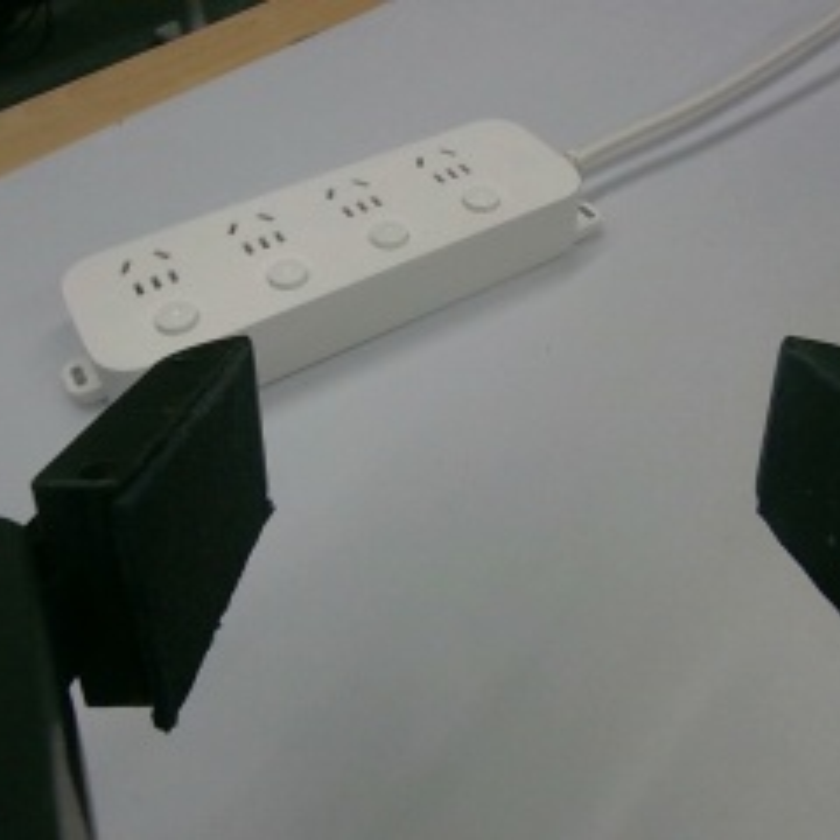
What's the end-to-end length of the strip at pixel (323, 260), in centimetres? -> About 20.1 cm
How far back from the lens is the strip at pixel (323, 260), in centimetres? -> About 28.2 cm
